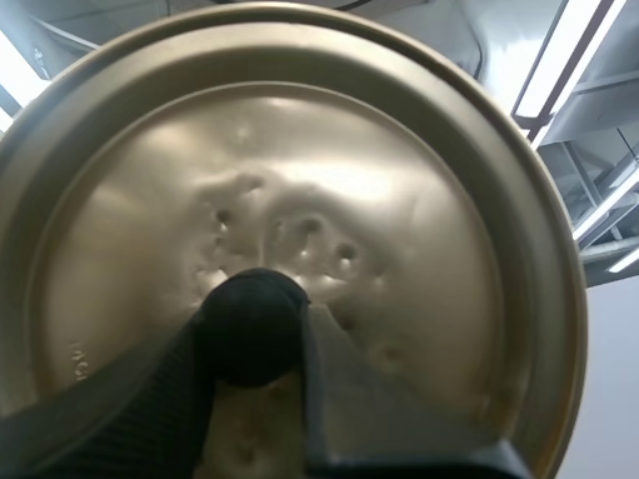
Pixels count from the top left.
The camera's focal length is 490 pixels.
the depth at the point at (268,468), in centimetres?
Estimated at 13.2 cm.
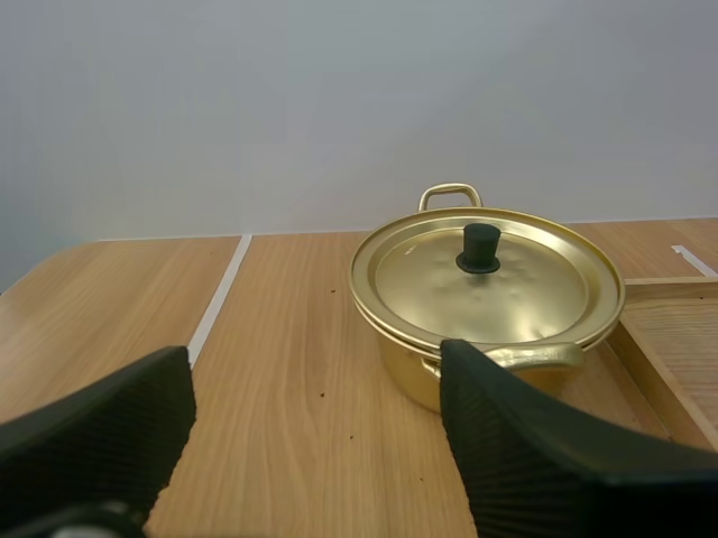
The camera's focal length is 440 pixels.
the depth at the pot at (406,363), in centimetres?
Estimated at 25.4 cm.
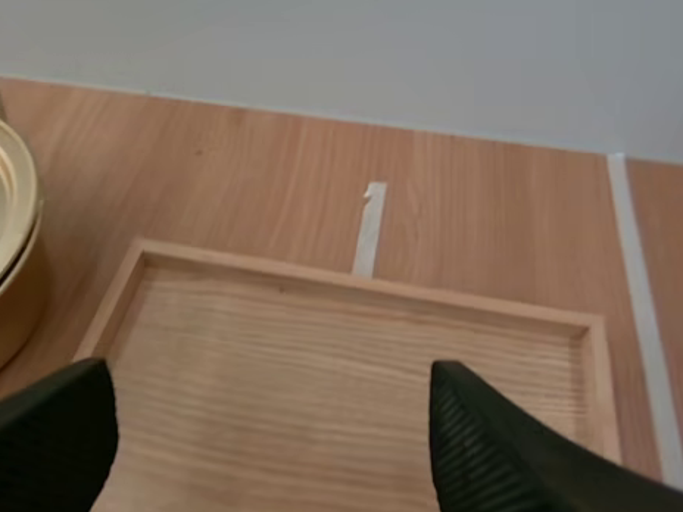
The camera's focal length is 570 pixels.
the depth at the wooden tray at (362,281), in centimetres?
Estimated at 31.0 cm.
